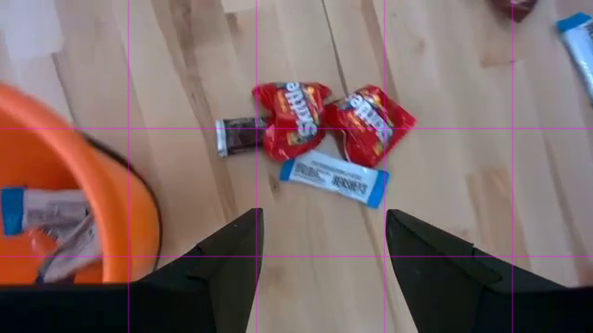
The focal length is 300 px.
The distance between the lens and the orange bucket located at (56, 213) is 0.20 m.
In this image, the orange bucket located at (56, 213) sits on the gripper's left.
